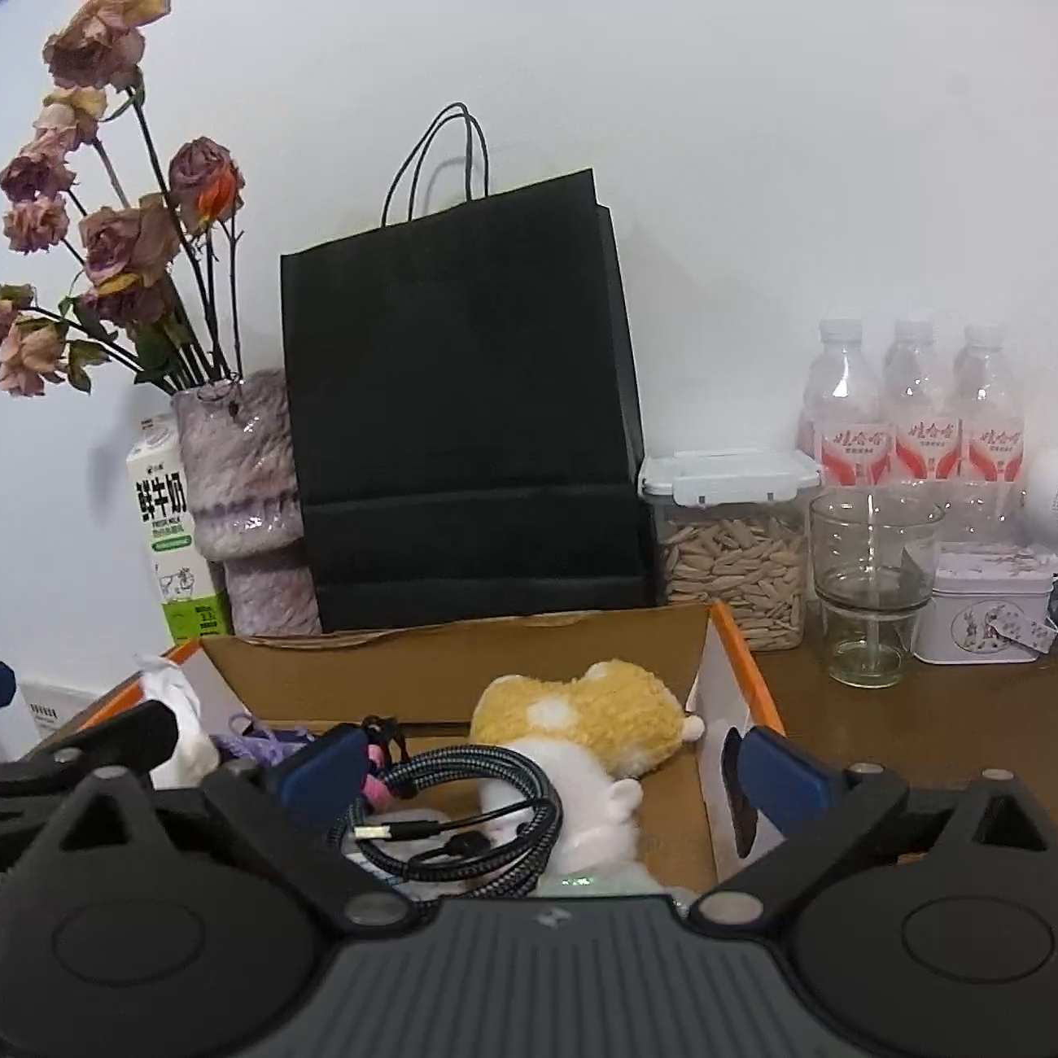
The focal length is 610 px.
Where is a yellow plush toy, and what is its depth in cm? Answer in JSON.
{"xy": [620, 710], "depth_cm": 27.3}
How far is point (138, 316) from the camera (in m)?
0.344
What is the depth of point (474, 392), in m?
0.387
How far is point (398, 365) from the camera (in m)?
0.394
